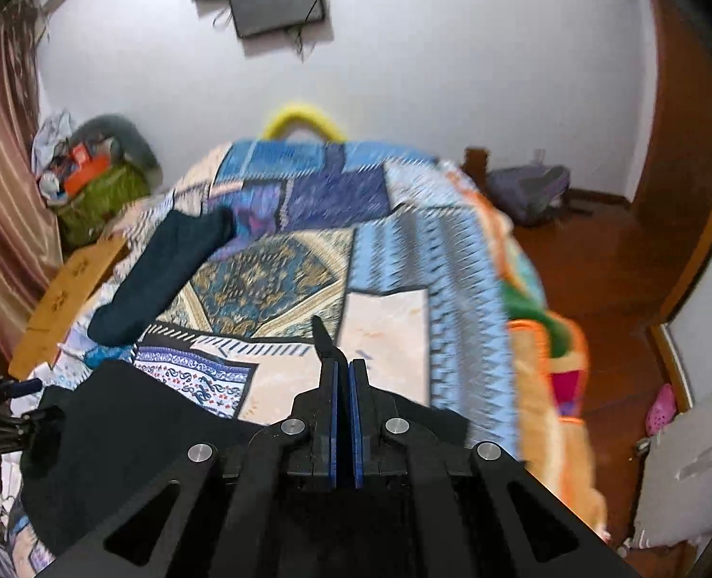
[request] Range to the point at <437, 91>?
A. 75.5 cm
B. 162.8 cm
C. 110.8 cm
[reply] C
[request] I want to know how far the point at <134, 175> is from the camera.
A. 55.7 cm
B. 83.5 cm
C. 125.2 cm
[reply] C
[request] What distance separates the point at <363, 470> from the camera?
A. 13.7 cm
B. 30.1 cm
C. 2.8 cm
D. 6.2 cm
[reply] D
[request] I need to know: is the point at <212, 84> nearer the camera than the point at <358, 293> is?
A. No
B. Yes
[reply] A
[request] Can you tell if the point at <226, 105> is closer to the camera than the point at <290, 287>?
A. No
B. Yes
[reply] A
